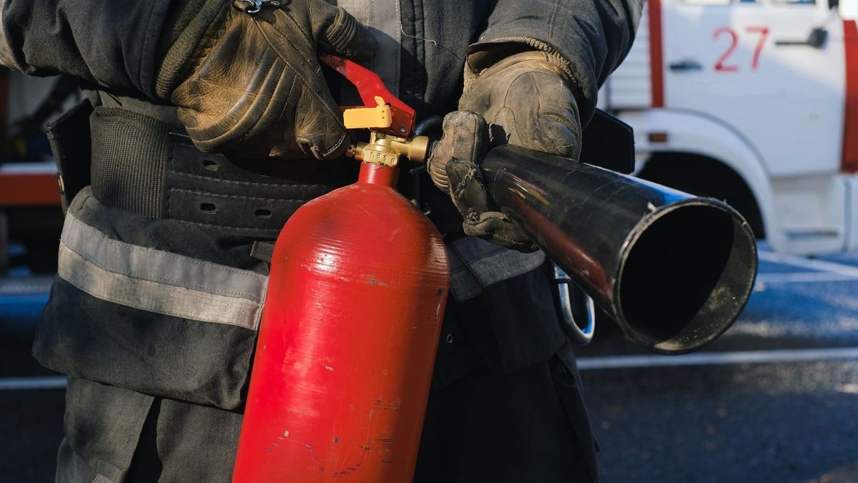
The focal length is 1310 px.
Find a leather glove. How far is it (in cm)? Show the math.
Location: (501, 120)
Edges: (463, 229), (545, 54)
Apparent span = √((545 - 463)² + (229 - 54)²) = 193 px
Physical span ≈ 14.9 cm
Depth = focal length · physical span / apparent span = 1310 · 14.9 / 193 = 101.1 cm
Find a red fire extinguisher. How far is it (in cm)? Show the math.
Location: (349, 323)
Edges: (318, 480), (390, 95)
Apparent span = √((390 - 318)² + (480 - 95)²) = 392 px
Physical span ≈ 29.6 cm
Depth = focal length · physical span / apparent span = 1310 · 29.6 / 392 = 98.9 cm
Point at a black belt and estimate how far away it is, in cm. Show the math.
Location: (198, 177)
Edges: (93, 157), (350, 182)
Apparent span = √((350 - 93)² + (182 - 157)²) = 258 px
Physical span ≈ 21.9 cm
Depth = focal length · physical span / apparent span = 1310 · 21.9 / 258 = 111.2 cm
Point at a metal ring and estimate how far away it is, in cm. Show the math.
Location: (569, 309)
Edges: (553, 263), (588, 343)
Apparent span = √((588 - 553)² + (343 - 263)²) = 87 px
Physical span ≈ 8.5 cm
Depth = focal length · physical span / apparent span = 1310 · 8.5 / 87 = 128.0 cm
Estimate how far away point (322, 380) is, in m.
0.980
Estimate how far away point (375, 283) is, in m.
0.979
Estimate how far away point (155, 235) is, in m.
1.093
